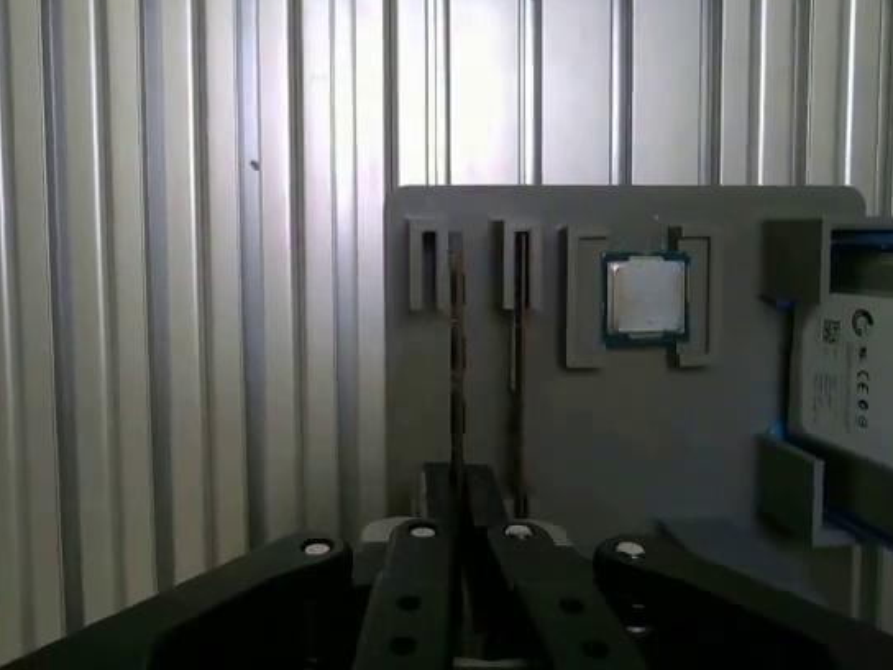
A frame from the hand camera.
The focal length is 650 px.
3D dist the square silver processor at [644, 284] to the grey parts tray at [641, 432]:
6.5 centimetres
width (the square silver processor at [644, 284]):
3.3 centimetres
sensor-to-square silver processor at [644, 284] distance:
25.9 centimetres
